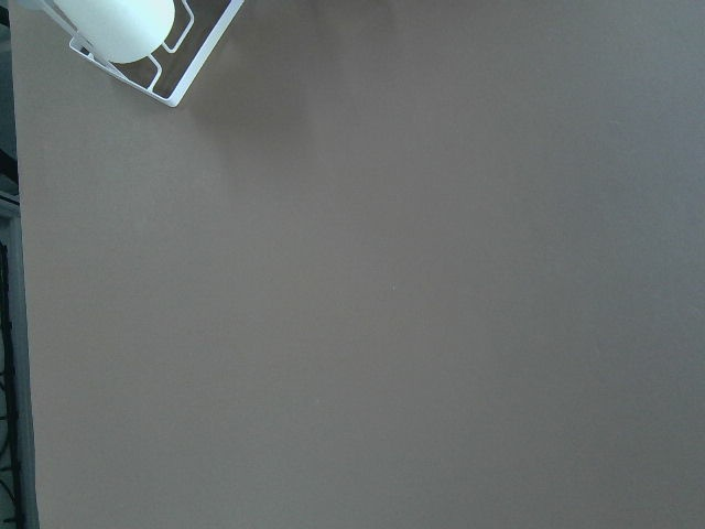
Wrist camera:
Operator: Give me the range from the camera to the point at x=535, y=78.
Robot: Roughly 444 millimetres
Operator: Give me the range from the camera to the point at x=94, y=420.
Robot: Roughly 452 millimetres
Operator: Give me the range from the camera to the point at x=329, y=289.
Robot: Roughly 441 millimetres
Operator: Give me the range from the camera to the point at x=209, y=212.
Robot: Roughly 469 millimetres
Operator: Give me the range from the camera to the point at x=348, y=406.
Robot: Roughly 422 millimetres
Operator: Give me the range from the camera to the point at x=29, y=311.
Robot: Roughly 479 millimetres
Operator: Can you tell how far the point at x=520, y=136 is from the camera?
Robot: Roughly 438 millimetres
